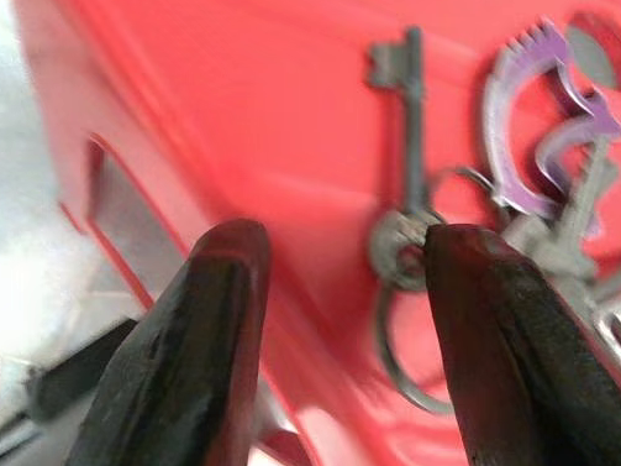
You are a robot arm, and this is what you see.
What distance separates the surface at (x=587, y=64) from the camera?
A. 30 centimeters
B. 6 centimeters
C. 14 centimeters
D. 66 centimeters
C. 14 centimeters

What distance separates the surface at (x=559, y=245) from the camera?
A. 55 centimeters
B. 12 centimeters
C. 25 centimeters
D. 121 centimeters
B. 12 centimeters

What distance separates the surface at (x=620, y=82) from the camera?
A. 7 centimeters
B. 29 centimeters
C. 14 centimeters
C. 14 centimeters

